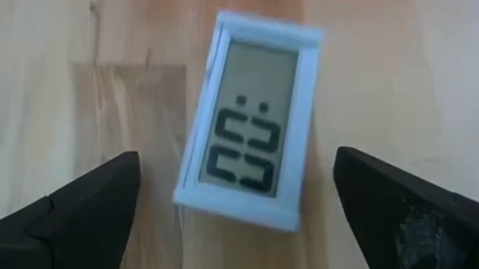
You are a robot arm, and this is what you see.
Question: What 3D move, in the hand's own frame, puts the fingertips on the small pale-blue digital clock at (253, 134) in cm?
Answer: right 0.3 centimetres, up 0.9 centimetres, forward 0.1 centimetres

